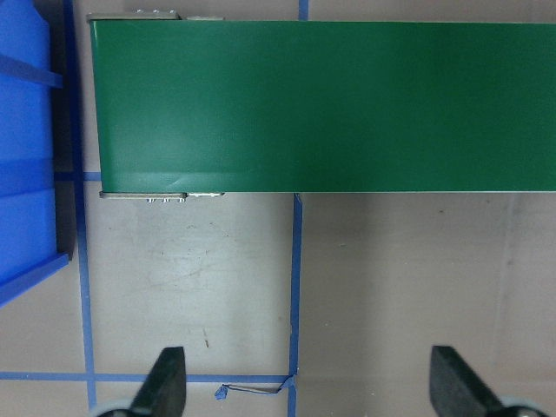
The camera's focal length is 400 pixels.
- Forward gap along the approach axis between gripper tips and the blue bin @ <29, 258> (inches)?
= 8.9
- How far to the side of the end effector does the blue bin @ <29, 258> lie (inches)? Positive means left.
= 10.0
